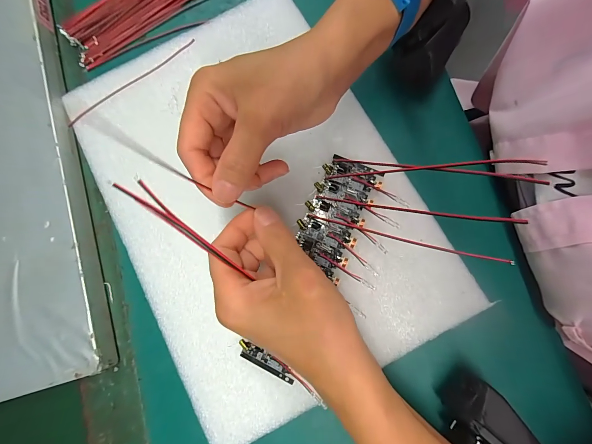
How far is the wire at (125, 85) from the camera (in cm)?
25.0
